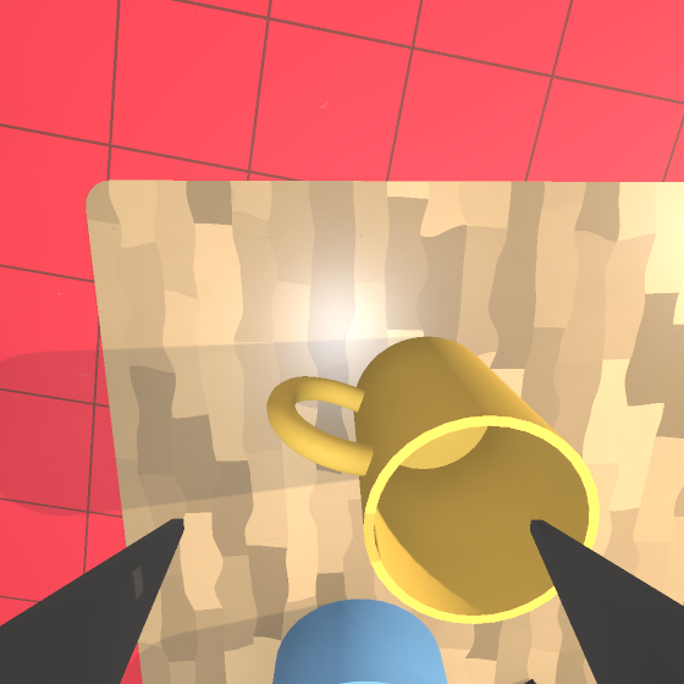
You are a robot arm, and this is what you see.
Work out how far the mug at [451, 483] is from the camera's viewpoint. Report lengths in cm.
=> 22.1 cm from the camera.
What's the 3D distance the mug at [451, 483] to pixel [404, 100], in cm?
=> The distance is about 16.7 cm.
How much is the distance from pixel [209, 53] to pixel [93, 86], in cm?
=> It comes to 5.0 cm.
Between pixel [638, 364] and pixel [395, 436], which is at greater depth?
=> That would be pixel [638, 364].
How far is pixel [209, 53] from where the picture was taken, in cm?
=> Around 19.7 cm.
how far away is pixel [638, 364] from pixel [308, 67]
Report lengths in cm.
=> About 19.9 cm, straight-line.
